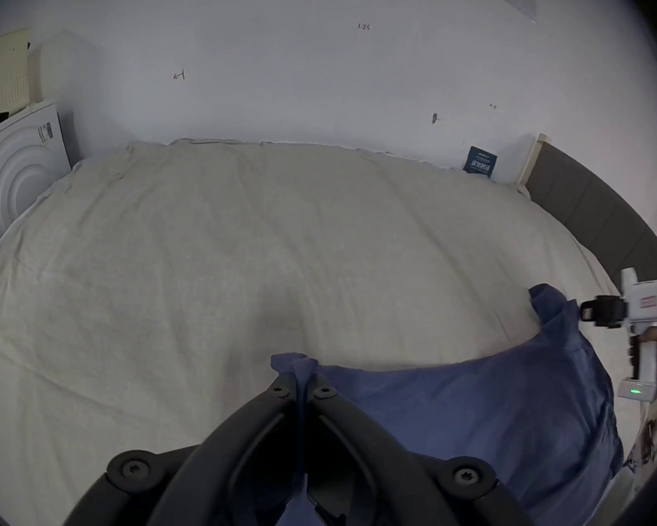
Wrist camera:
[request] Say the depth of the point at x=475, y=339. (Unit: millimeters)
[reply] 252 millimeters.
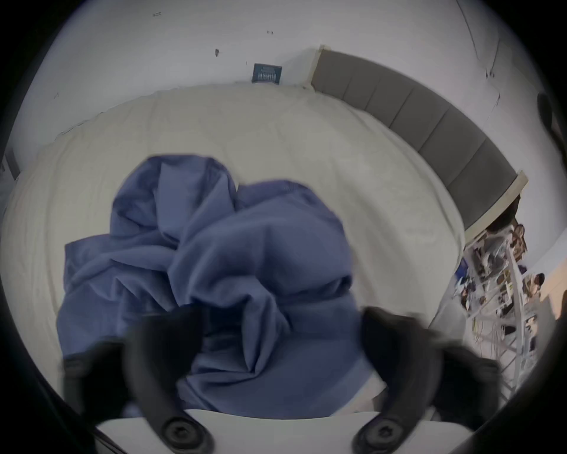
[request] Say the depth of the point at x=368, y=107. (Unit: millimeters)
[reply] 553 millimeters.
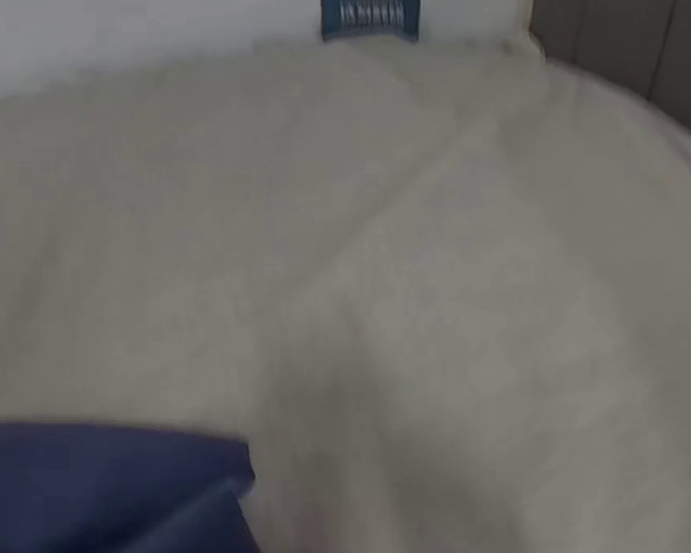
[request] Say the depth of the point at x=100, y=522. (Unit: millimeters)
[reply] 121 millimeters.
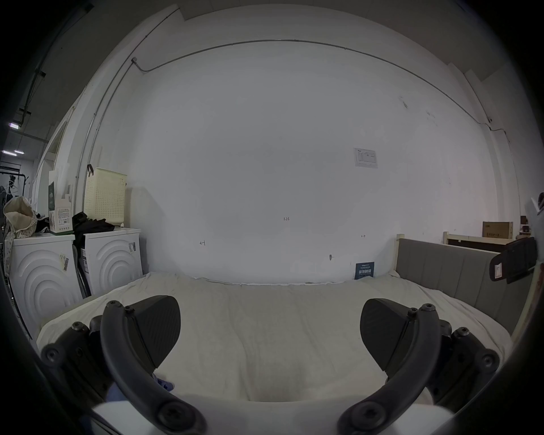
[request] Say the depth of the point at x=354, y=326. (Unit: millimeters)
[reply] 523 millimeters.
